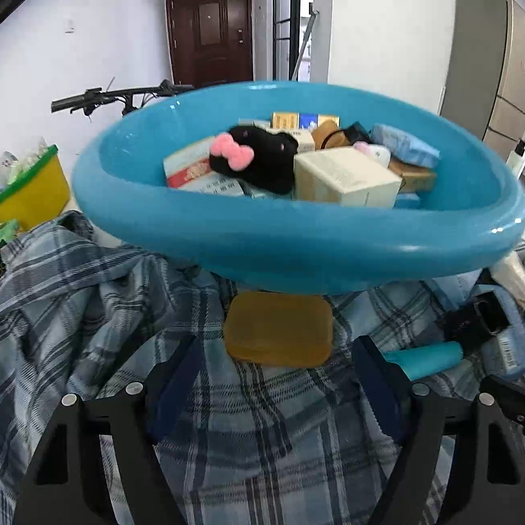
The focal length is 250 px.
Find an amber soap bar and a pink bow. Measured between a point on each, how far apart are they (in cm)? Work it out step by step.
Amber soap bar: at (279, 329), depth ~ 13.3 cm
Pink bow: at (240, 158), depth ~ 16.0 cm
Gap across the image ~ 11.4 cm
Depth gap = 16.0 - 13.3 = 2.7 cm
Total distance = sqrt(gap across the image**2 + depth gap**2) = sqrt(11.4**2 + 2.7**2) = 11.7 cm
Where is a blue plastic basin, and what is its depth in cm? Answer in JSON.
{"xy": [301, 250], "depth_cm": 5.6}
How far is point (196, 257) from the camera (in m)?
0.063
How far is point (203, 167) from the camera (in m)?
0.186
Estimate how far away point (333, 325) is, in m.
0.147
